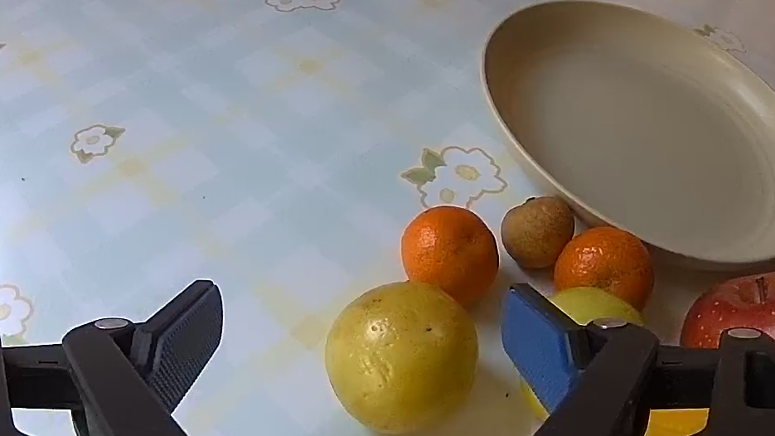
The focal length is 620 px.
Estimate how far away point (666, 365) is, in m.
0.088
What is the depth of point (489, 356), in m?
0.207
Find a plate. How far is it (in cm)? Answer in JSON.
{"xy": [664, 141], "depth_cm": 30.0}
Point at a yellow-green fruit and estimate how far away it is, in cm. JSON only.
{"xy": [402, 351], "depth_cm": 16.2}
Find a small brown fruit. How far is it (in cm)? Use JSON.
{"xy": [540, 227], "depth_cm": 22.5}
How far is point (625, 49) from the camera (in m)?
0.352
